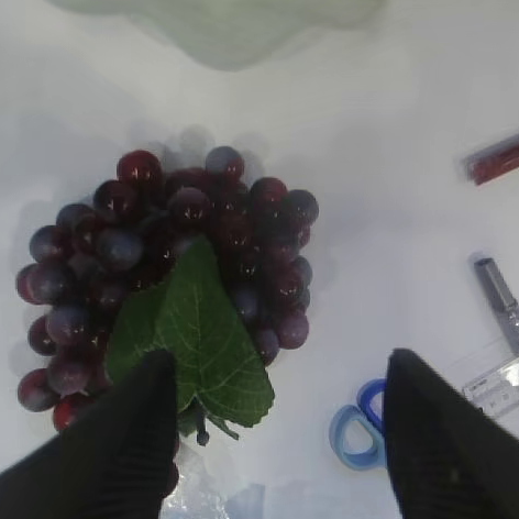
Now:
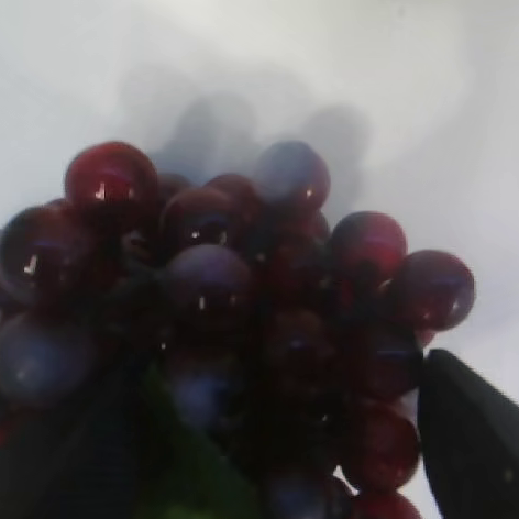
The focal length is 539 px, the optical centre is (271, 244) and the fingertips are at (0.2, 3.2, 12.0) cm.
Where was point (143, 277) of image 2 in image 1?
[156, 215]
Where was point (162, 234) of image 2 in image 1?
[163, 193]
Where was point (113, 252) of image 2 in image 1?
[142, 202]
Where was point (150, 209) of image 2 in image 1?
[157, 182]
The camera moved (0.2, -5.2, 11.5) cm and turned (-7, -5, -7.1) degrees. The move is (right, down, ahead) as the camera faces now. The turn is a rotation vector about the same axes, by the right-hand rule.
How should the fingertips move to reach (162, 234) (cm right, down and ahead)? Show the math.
Same point in image 1: (163, 193)
Lens distortion: small
Corrected for the turn = (163, 193) rotated by (7, 5, 7.1) degrees = (221, 116)
Disparity in y = 116 − 234 = -118 px
Pixels from centre = 116 − 244 = -128 px
Depth = (focal length × move down − pixels from centre × move ahead) ÷ disparity = (539 × (-5.2) − (-128) × 11.5) ÷ (-118) = (-2802.8 − (-1472)) ÷ (-118) = -1330.8 ÷ (-118) = 11.3 cm
Right of the camera = (x − centre x) × depth ÷ focal length = (162 − 271) × 11.3 ÷ 539 = -2.3 cm
Down from the camera = (y − centre y) × depth ÷ focal length = (234 − 244) × 11.3 ÷ 539 = -0.2 cm
From the fingertips = (right, down, depth) − fingertips = (-2.3, -0.2, 11.3) − (0.2, 3.2, 12.0) = (-2.5, -3.4, -0.7) cm
Would the fingertips close on that exact spot? no
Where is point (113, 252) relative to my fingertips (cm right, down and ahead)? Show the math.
Same point in image 1: (142, 202)
Lens distortion: small
Corrected for the turn = (142, 202) rotated by (7, 5, 7.1) degrees = (199, 123)
Disparity in y = 123 − 252 = -129 px
Pixels from centre = 123 − 244 = -121 px
Depth = (focal length × move down − pixels from centre × move ahead) ÷ disparity = (539 × (-5.2) − (-121) × 11.5) ÷ (-129) = (-2802.8 − (-1391.5)) ÷ (-129) = -1411.3 ÷ (-129) = 10.9 cm
Right of the camera = (x − centre x) × depth ÷ focal length = (113 − 271) × 10.9 ÷ 539 = -3.2 cm
Down from the camera = (y − centre y) × depth ÷ focal length = (252 − 244) × 10.9 ÷ 539 = 0.2 cm
From the fingertips = (right, down, depth) − fingertips = (-3.2, 0.2, 10.9) − (0.2, 3.2, 12.0) = (-3.4, -3.0, -1.1) cm
Would the fingertips close on that exact spot? no
